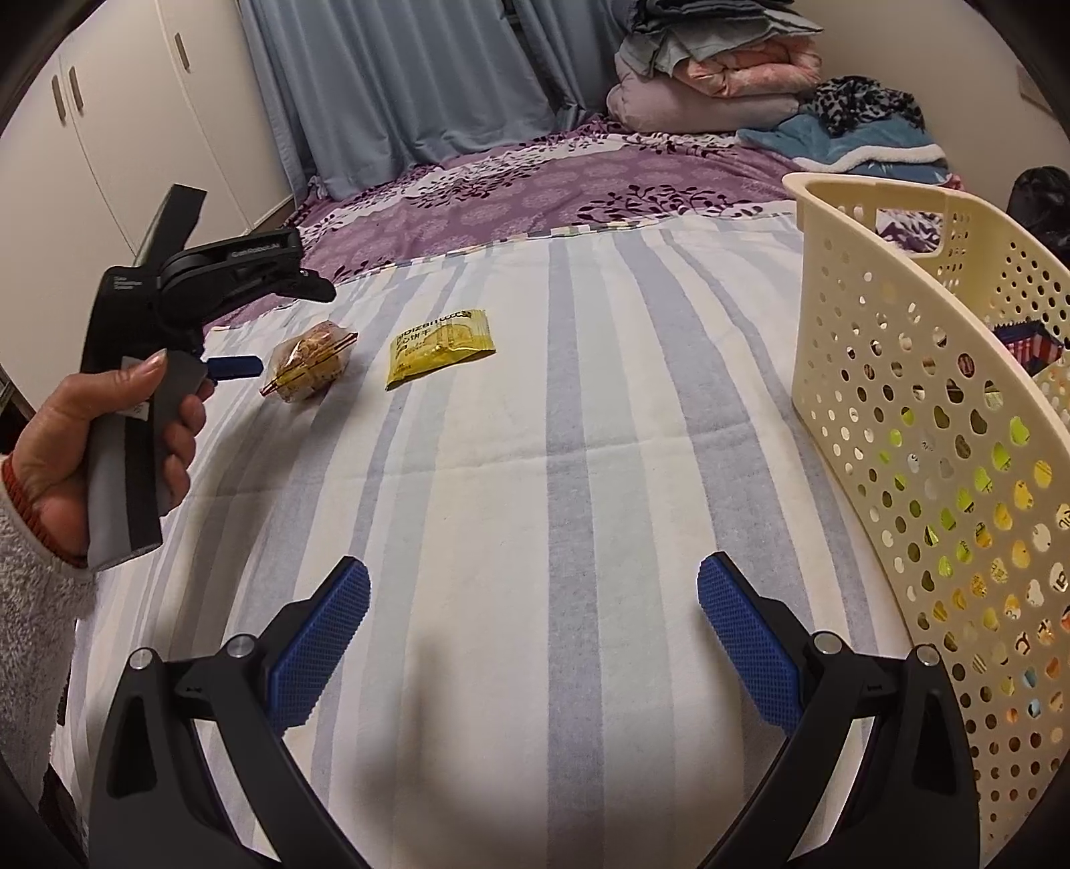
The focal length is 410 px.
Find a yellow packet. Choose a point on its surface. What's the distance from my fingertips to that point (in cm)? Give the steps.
Where the fingertips would meet: pixel (537, 554), depth ≈ 12.9 cm
Yellow packet: pixel (442, 346), depth ≈ 25.1 cm
Forward = object depth − fingertip depth = 25.1 − 12.9 = 12.2 cm
Right of the fingertips ≈ -5.9 cm
Down from the fingertips ≈ -9.6 cm
Distance = √(forward² + right² + down²) = √(12.2² + (-5.9)² + (-9.6)²) = 16.6 cm
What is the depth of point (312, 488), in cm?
21.3
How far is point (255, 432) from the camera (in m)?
0.272
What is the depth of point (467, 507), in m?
0.179
